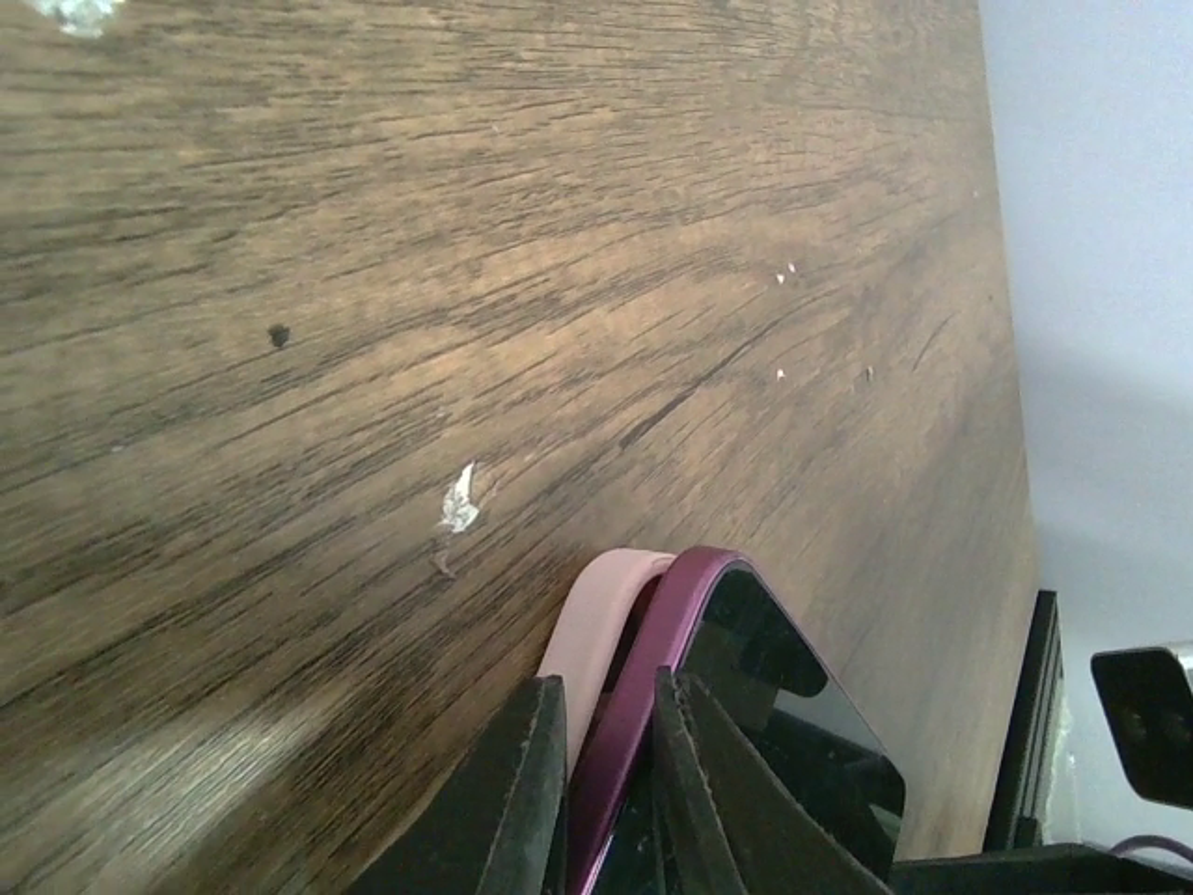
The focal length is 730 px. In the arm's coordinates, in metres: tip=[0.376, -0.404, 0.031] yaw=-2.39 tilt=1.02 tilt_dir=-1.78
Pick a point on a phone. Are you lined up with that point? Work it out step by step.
Phone: pixel (714, 623)
Going straight down, the gripper lands at: (608, 720)
Error right in the picture: about 0.019 m
Error up in the picture: about 0.010 m
Picture right, in the arm's axes = (cos(yaw), sin(yaw)) = (cos(-2.39), sin(-2.39)) = (-0.731, -0.683)
Picture up, in the arm's axes = (-sin(yaw), cos(yaw)) = (0.683, -0.731)
Move = error right * picture right + error up * picture up = 0.019 * (-0.731, -0.683) + 0.010 * (0.683, -0.731) = (-0.007, -0.020) m
Target = tip + move = (0.376, -0.404) + (-0.007, -0.020) = (0.369, -0.424) m
Length of the move = sqrt((-0.007)^2 + (-0.020)^2) = 0.021 m
Lined up (within 0.02 m)? 0.021 >= 0.02, so no
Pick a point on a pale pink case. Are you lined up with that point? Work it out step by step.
Pale pink case: pixel (582, 647)
Going straight down, the gripper lands at: (608, 720)
Error right in the picture: about 0.005 m (measured in the arm's xy plane; from this camera angle, the point appears left of the landing spot)
Error up in the picture: about 0.007 m
Picture right, in the arm's axes = (cos(yaw), sin(yaw)) = (cos(-2.39), sin(-2.39)) = (-0.731, -0.683)
Picture up, in the arm's axes = (-sin(yaw), cos(yaw)) = (0.683, -0.731)
Move = error right * picture right + error up * picture up = 0.005 * (-0.731, -0.683) + 0.007 * (0.683, -0.731) = (0.001, -0.009) m
Target = tip + move = (0.376, -0.404) + (0.001, -0.009) = (0.377, -0.413) m
Length of the move = sqrt(0.001^2 + (-0.009)^2) = 0.009 m
Lined up (within 0.02 m)? 0.009 < 0.02, so yes
